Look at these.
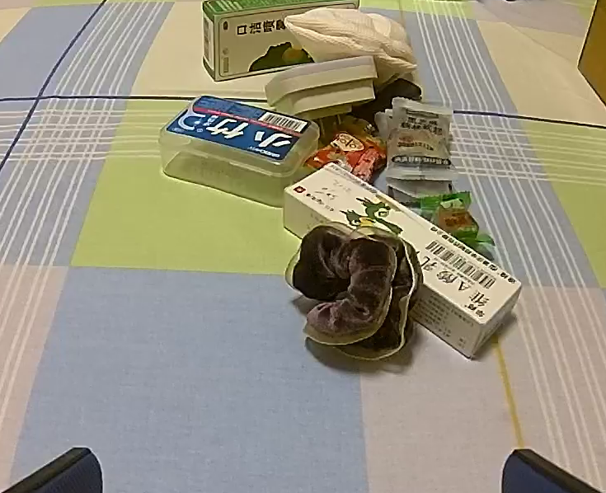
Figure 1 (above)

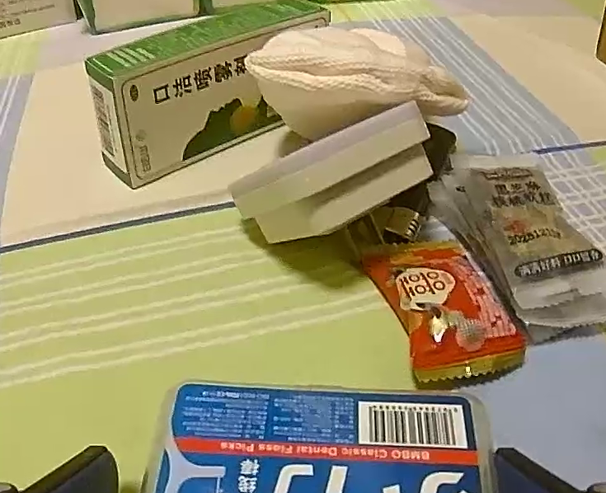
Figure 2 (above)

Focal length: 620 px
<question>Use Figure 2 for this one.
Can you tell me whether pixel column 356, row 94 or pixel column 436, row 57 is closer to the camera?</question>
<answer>pixel column 356, row 94</answer>
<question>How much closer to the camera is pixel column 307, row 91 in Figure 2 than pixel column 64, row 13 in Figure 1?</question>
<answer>31.2 cm</answer>
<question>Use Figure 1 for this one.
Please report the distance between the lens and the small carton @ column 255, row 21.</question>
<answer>approx. 42.5 cm</answer>
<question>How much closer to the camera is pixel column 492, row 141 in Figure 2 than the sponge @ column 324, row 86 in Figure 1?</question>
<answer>6.8 cm</answer>
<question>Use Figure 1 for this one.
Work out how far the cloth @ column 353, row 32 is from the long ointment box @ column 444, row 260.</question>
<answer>approx. 17.2 cm</answer>
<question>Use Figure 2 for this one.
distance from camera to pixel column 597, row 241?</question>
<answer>approx. 24.9 cm</answer>
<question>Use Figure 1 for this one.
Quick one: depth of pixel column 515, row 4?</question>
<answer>approx. 61.2 cm</answer>
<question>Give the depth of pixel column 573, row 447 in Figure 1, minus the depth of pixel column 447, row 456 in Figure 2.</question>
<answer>12.0 cm</answer>
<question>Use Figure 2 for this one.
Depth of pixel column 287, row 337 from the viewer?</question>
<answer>approx. 20.7 cm</answer>
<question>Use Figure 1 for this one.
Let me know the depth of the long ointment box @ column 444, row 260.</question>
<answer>approx. 29.4 cm</answer>
